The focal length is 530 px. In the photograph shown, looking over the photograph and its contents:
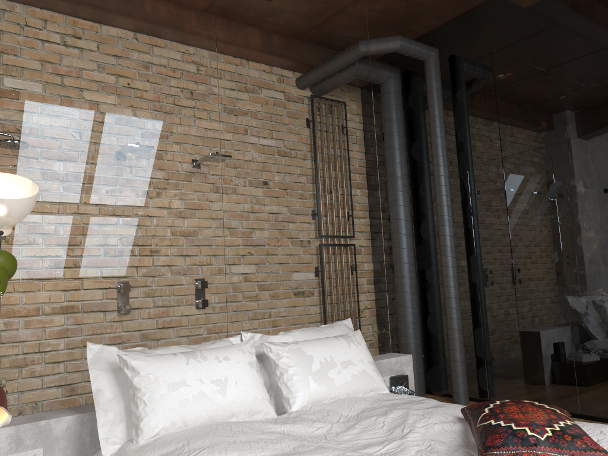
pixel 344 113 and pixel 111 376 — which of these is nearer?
pixel 111 376

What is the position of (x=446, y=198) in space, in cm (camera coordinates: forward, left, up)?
(450, -122, 25)

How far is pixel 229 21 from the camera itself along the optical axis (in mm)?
3524

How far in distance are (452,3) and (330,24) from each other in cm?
118

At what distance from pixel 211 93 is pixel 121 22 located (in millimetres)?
651

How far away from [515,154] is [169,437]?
11.1 feet

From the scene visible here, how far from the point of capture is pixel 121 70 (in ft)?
9.95

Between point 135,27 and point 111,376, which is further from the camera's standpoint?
point 135,27

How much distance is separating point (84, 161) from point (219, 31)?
1.29 meters

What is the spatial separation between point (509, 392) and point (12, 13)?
4257 mm

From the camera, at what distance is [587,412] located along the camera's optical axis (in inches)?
147

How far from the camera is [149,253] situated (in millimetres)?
3000

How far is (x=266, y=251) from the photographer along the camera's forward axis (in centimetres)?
348

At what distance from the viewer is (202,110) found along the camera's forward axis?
332cm

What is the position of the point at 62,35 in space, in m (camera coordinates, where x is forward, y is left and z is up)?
(2.86, 1.31, 1.04)

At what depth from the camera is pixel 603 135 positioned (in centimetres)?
370

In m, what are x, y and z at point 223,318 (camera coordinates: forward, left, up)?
(3.23, 0.49, -0.56)

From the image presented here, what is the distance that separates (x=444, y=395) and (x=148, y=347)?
9.54 ft

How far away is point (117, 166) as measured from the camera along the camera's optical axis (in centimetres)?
295

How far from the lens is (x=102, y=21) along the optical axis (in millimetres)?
3000

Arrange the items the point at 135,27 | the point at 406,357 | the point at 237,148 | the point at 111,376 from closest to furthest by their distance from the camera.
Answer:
the point at 111,376 → the point at 135,27 → the point at 237,148 → the point at 406,357

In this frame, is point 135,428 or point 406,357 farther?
point 406,357

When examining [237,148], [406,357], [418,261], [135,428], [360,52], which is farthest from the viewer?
[418,261]
